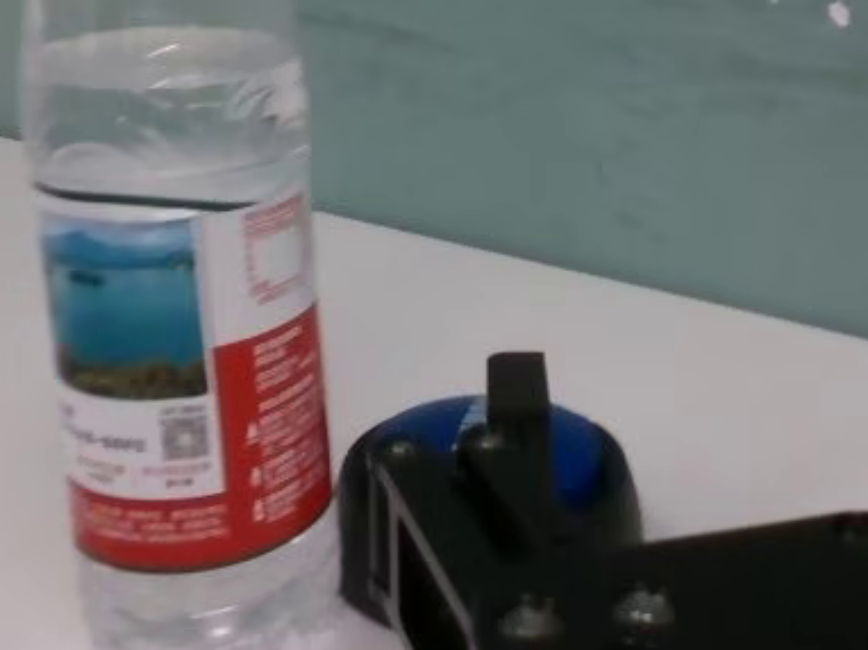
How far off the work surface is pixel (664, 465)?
Around 0.0 centimeters

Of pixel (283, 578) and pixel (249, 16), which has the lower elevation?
Pixel (283, 578)

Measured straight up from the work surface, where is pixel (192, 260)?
Around 11.2 centimeters

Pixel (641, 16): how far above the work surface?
Around 11.6 centimeters

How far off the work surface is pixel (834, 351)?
Around 0.0 centimeters

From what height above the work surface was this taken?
Around 20.9 centimeters

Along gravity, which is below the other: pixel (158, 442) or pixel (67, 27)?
Pixel (158, 442)

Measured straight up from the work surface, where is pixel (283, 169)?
Around 12.8 centimeters

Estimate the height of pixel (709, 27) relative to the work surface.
Around 11.4 centimeters

